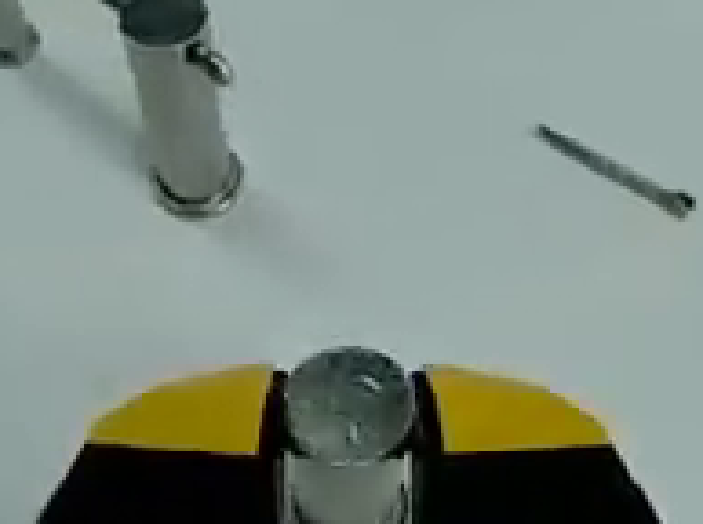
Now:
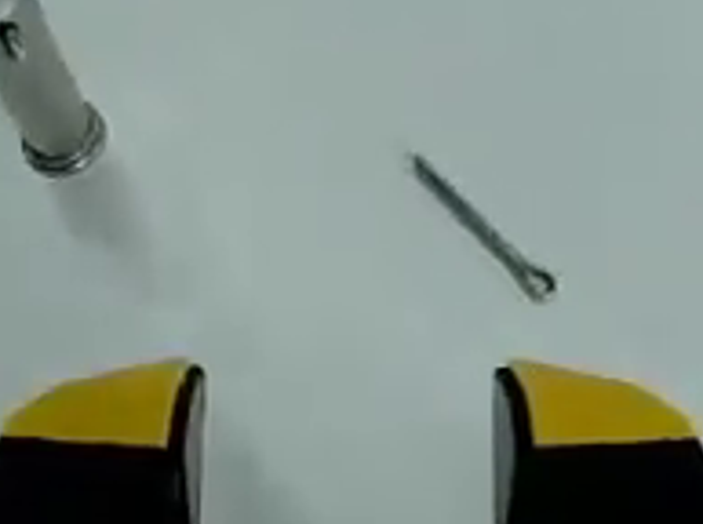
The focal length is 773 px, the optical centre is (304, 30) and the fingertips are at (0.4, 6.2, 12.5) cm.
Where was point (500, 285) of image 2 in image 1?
[644, 215]
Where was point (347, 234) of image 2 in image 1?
[503, 203]
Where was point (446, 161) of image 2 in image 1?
[567, 127]
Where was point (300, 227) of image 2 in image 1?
[458, 207]
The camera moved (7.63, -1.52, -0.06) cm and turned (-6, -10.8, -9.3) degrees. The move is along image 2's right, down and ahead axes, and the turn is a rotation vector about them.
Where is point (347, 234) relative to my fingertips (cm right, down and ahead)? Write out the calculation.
In image 1: (503, 203)
Lens distortion: small
Without the rotation = (503, 203) rotated by (6, 10.8, 9.3) degrees = (635, 171)
Disparity in x = 635 − 347 = 288 px
Pixels from centre = 635 − 304 = 331 px
Depth = (focal length × move right − pixels from centre × move ahead) ÷ disparity = (773 × 7.63 − 331 × (-0.06)) ÷ 288 = (5897.99 − (-19.86)) ÷ 288 = 5917.85 ÷ 288 = 20.5 cm
Right of the camera ≈ 1.2 cm
Down from the camera ≈ 5.6 cm
From the fingertips = (right, down, depth) − fingertips = (1.2, 5.6, 20.5) − (0.4, 6.2, 12.5) = (0.8, -0.6, 8.0) cm
Between the fingers? no
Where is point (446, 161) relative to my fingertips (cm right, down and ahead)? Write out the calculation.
In image 1: (567, 127)
Lens distortion: small
Without the rotation = (567, 127) rotated by (6, 10.8, 9.3) degrees = (724, 107)
Disparity in x = 724 − 446 = 278 px
Pixels from centre = 724 − 304 = 420 px
Depth = (focal length × move right − pixels from centre × move ahead) ÷ disparity = (773 × 7.63 − 420 × (-0.06)) ÷ 278 = (5897.99 − (-25.2)) ÷ 278 = 5923.19 ÷ 278 = 21.3 cm
Right of the camera = (x − centre x) × depth ÷ focal length = (446 − 304) × 21.3 ÷ 773 = 3.9 cm
Down from the camera = (y − centre y) × depth ÷ focal length = (161 − 30) × 21.3 ÷ 773 = 3.6 cm
From the fingertips = (right, down, depth) − fingertips = (3.9, 3.6, 21.3) − (0.4, 6.2, 12.5) = (3.5, -2.6, 8.8) cm
Between the fingers? no
